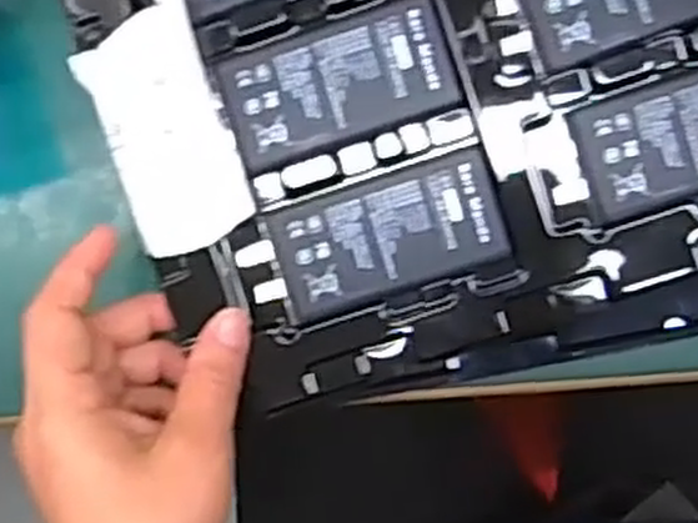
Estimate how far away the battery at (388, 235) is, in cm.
36.3
